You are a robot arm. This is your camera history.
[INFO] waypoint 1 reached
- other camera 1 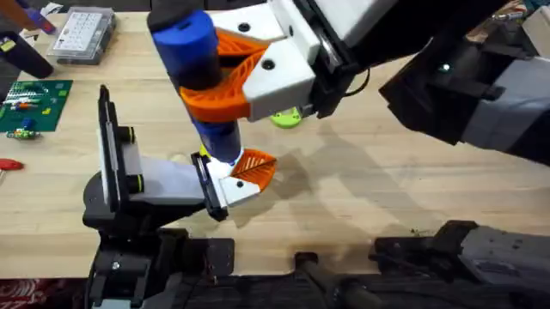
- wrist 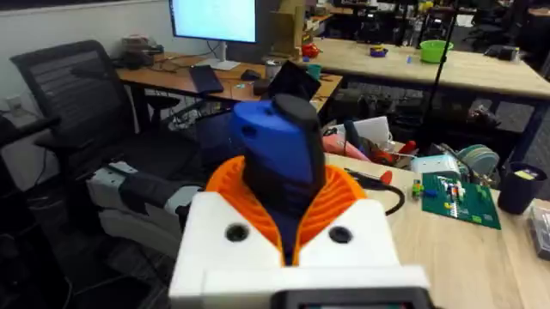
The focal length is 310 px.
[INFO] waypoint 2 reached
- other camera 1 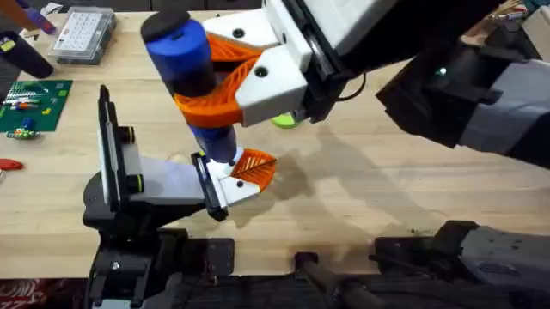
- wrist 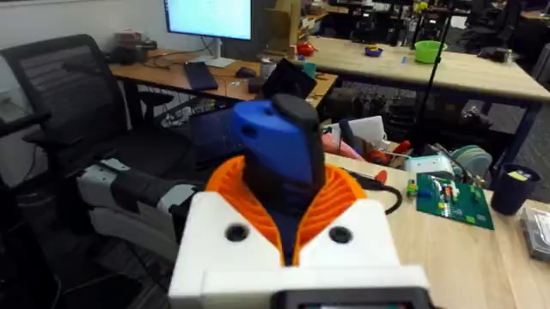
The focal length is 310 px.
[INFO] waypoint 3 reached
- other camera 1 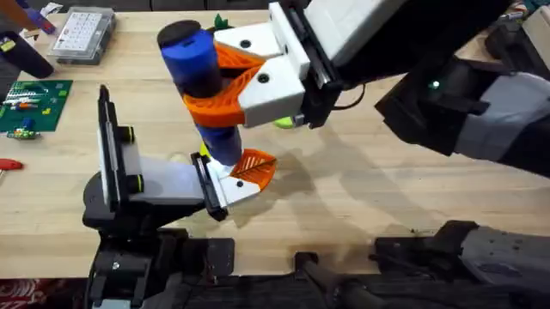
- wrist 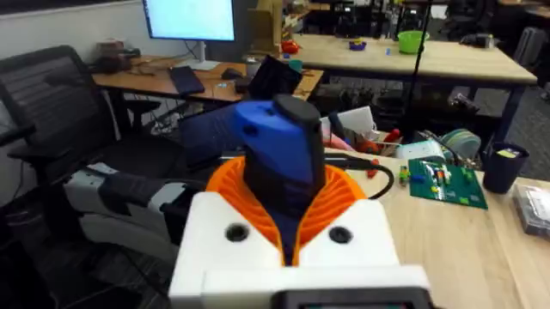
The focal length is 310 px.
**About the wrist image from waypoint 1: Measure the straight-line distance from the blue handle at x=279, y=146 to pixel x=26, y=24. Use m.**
About 2.30 metres, straight-line.

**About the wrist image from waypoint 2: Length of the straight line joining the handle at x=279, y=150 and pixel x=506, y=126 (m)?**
approx 3.88 metres

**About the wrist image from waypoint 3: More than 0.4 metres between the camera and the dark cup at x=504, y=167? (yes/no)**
Yes.

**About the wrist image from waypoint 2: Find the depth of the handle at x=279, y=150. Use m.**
Close to 0.15 metres.

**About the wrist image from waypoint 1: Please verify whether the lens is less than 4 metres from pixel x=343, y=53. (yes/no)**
Yes.

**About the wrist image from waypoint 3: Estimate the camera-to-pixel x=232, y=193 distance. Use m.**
Looks like 0.16 metres.

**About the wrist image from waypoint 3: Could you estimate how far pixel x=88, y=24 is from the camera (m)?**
Somewhere near 2.20 metres.

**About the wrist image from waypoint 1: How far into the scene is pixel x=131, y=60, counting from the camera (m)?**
Roughly 2.05 metres from the viewpoint.

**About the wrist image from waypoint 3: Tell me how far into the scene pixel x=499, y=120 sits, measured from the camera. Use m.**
Pixel x=499, y=120 sits about 1.99 metres away.

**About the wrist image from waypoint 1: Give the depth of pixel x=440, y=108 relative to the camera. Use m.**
2.48 metres, roughly.

